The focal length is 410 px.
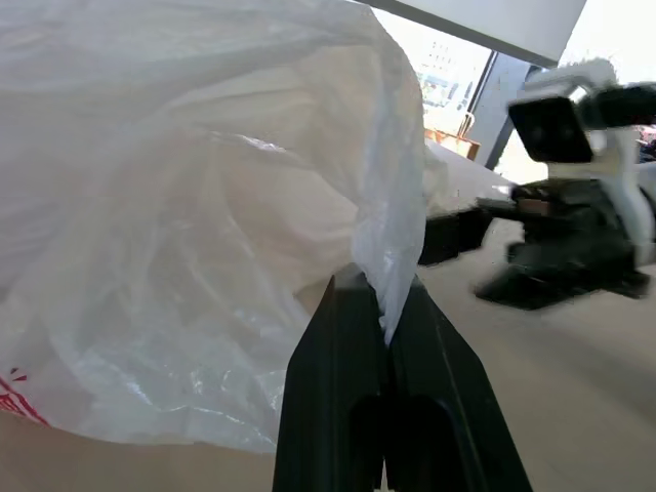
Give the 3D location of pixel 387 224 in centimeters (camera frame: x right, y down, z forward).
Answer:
(1.2, -0.4, 8.1)

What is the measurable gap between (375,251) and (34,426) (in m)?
0.131

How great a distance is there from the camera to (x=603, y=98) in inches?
7.63

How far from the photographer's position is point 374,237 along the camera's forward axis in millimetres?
81

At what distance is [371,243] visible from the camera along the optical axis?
0.081 m

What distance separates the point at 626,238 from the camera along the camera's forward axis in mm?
206

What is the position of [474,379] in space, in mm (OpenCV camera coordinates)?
(22, 20, 61)

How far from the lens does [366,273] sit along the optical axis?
0.259 ft

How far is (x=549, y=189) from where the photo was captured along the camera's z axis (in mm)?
219

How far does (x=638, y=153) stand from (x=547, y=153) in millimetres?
44

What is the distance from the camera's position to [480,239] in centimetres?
25.5

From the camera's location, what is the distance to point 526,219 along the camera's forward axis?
22.4 cm

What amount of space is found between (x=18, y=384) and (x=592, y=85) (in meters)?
0.275

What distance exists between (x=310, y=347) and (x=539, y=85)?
0.213 meters

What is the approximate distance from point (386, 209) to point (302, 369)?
0.037m

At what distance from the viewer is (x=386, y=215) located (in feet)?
0.270

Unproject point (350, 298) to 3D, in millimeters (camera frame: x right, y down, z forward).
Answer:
(4, 9, 71)
